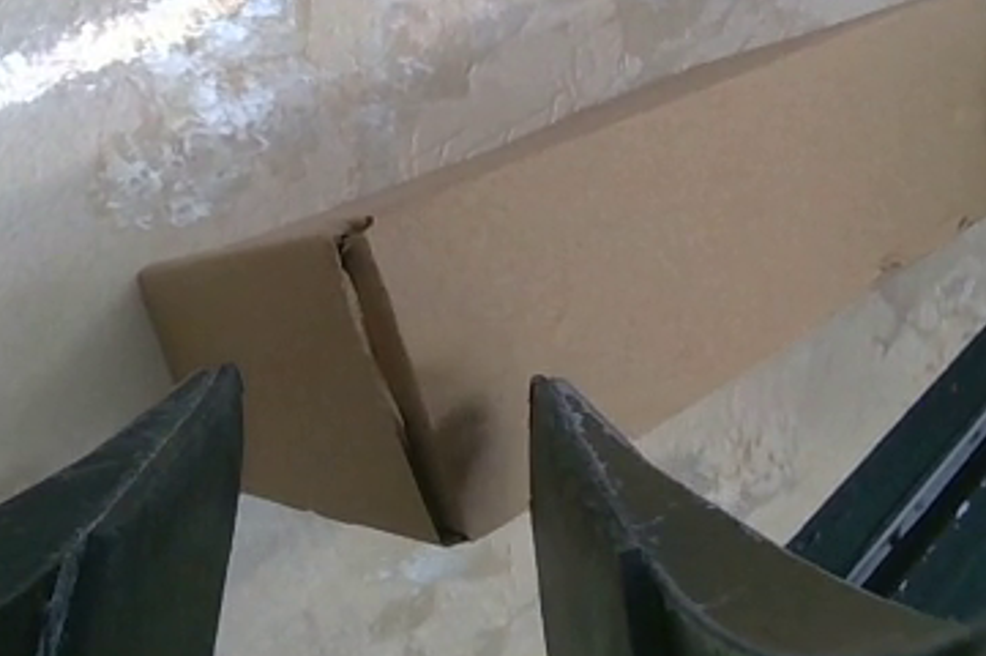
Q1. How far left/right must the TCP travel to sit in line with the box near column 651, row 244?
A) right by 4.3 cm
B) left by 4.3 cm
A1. A)

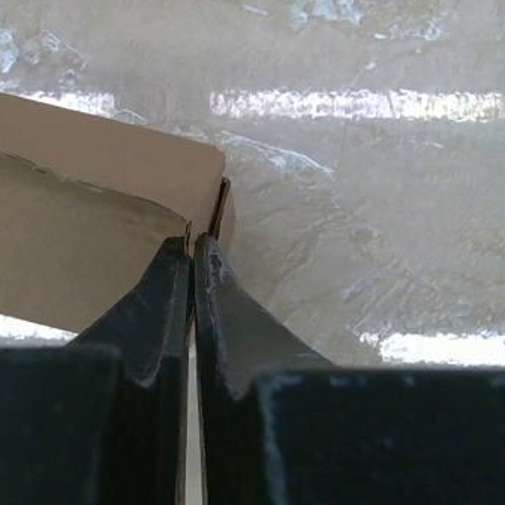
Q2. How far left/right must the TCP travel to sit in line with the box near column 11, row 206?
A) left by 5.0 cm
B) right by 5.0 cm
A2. A)

